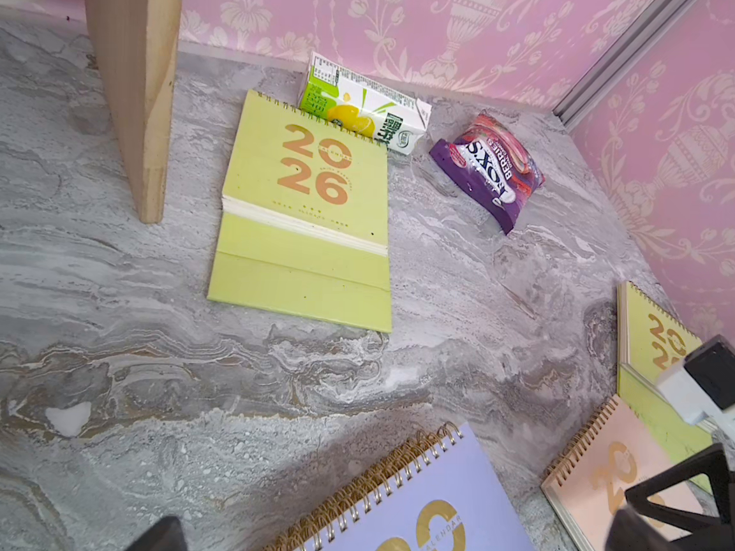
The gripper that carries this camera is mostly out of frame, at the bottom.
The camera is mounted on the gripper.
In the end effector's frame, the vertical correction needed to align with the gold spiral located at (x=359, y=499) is 5 inches down.
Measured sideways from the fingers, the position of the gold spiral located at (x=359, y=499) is 1 inch left.
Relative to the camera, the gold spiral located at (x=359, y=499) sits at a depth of 10 inches.
